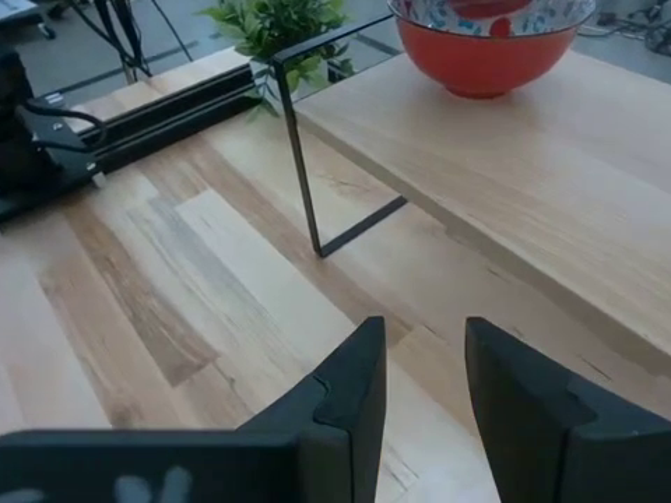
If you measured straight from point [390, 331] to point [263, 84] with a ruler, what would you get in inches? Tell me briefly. roughly 12.7 in
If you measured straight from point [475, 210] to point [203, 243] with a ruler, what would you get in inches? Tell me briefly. roughly 11.3 in
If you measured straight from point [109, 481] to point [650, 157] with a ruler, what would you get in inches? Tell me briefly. roughly 11.1 in
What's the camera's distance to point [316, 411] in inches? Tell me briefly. Around 2.5 in.
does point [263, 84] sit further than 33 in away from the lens no
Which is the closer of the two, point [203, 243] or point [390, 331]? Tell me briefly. Point [390, 331] sits closer.
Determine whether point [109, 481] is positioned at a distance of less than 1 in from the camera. no
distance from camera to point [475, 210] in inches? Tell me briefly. Approximately 8.7 in.
